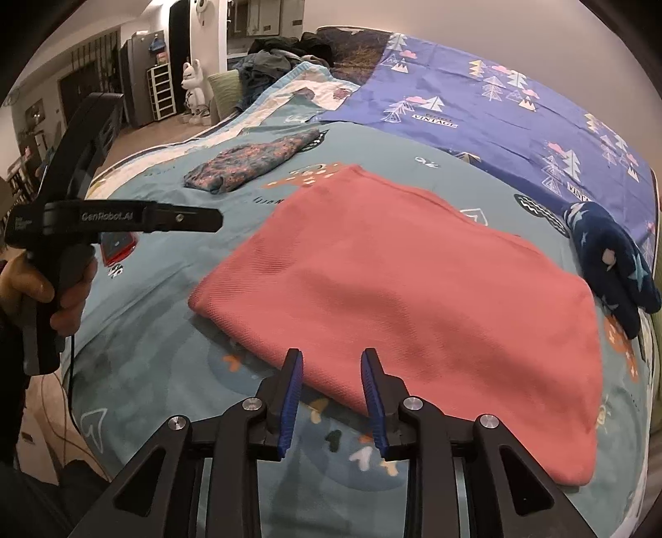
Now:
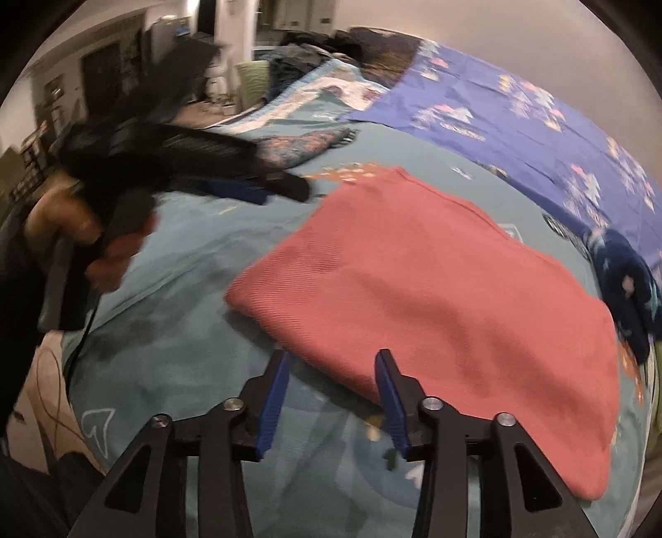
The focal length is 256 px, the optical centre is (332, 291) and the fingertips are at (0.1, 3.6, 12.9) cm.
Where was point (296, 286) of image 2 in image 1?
[248, 288]
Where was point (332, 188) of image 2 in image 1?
[291, 192]
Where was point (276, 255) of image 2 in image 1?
[230, 262]
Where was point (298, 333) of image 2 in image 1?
[254, 332]
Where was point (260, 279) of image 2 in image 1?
[216, 284]
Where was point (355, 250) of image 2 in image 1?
[305, 251]
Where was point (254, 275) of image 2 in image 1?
[211, 281]
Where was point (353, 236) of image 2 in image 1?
[303, 236]
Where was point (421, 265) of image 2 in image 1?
[368, 258]
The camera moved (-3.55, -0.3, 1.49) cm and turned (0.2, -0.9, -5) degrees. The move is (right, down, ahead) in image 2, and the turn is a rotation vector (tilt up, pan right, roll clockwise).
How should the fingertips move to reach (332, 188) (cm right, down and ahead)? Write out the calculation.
In image 1: (291, 192)
Lens distortion: too large to triangulate
Estimated depth ≈ 28.5 cm
Right of the camera ≈ 0.0 cm
Down from the camera ≈ -12.2 cm
Offset = (right, down, depth) − fingertips = (0.0, -12.2, 28.5) − (0.1, 3.6, 12.9) = (-0.1, -15.8, 15.6) cm
Would closing now pinch that exact spot? no
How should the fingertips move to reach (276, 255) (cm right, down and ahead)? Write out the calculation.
In image 1: (230, 262)
Lens distortion: too large to triangulate
Estimated depth ≈ 17.9 cm
Right of the camera = (x − centre x) × depth ÷ focal length = (276 − 332) × 17.9 ÷ 256 = -3.9 cm
Down from the camera = (y − centre y) × depth ÷ focal length = (255 − 291) × 17.9 ÷ 256 = -2.5 cm
Offset = (right, down, depth) − fingertips = (-3.9, -2.5, 17.9) − (0.1, 3.6, 12.9) = (-4.0, -6.1, 5.0) cm
Would closing now pinch that exact spot? no
